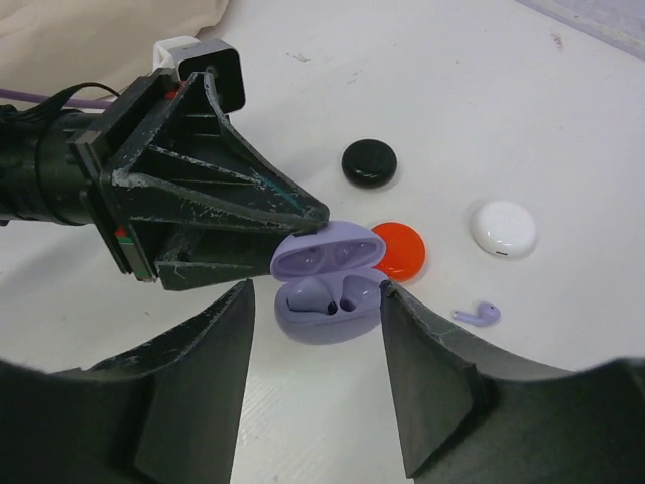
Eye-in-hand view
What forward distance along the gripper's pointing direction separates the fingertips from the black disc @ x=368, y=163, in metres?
0.186 m
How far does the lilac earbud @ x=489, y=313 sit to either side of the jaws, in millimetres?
121 mm to the right
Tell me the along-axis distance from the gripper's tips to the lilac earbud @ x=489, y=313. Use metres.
0.056 m
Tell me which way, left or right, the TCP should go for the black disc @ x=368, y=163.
right
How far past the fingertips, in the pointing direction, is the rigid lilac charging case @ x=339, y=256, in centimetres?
1.5 cm
